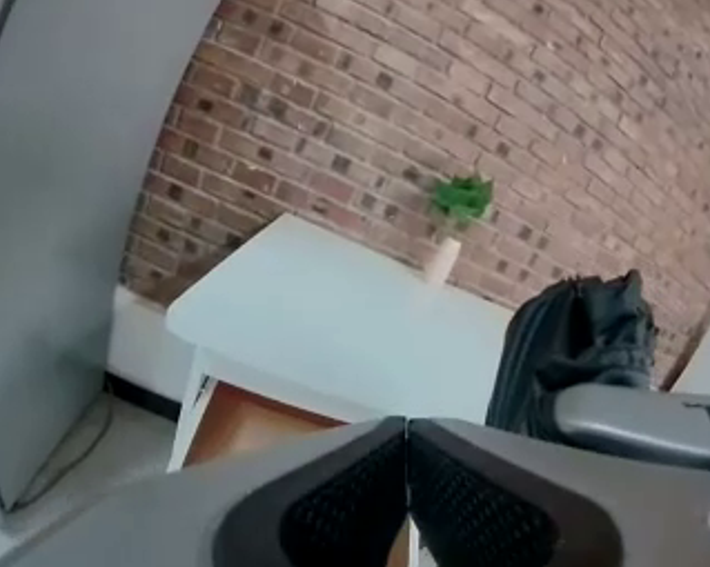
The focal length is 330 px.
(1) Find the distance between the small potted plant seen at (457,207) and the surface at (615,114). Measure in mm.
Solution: Approximately 662 millimeters.
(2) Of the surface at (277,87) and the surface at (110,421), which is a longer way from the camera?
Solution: The surface at (110,421) sits farther back.
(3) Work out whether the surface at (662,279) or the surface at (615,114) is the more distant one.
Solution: The surface at (662,279) sits farther back.
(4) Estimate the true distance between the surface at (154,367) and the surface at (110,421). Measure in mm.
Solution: Close to 210 millimeters.
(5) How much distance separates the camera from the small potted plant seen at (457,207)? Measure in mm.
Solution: About 712 millimeters.
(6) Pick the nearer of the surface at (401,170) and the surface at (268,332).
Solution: The closer one is the surface at (268,332).
